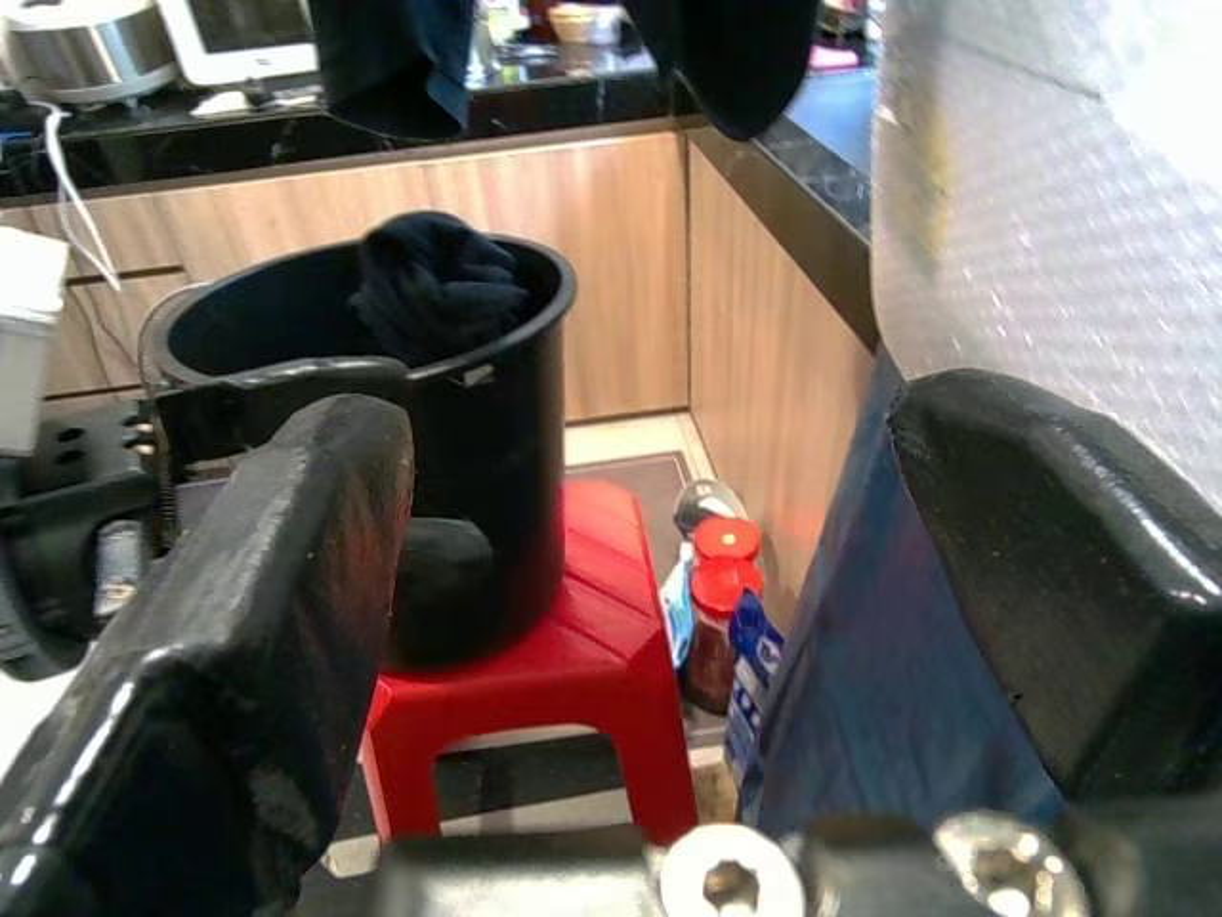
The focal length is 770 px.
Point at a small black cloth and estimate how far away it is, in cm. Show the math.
Position in the image: (440, 295)
Endpoints: (355, 312), (511, 255)
Size in the image = sqrt((511 - 355)^2 + (312 - 255)^2) = 166 px
True size ≈ 12.1 cm
Depth = focal length * true size / size in the image = 770 * 12.1 / 166 = 56.1 cm
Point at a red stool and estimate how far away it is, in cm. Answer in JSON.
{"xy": [592, 667], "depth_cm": 61.5}
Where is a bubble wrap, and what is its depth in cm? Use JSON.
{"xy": [1051, 134], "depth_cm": 24.4}
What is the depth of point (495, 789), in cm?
71.9
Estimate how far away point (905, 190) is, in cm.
36.3
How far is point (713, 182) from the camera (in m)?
1.10
